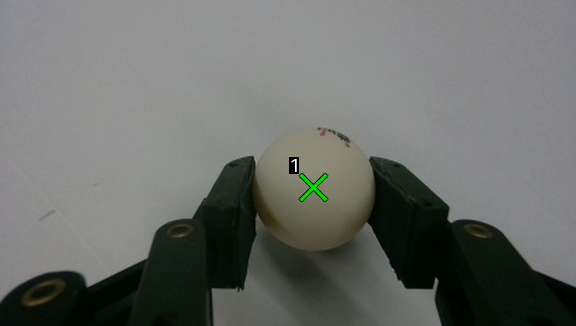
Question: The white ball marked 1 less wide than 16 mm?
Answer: no

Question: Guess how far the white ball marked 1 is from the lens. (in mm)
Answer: 73 mm

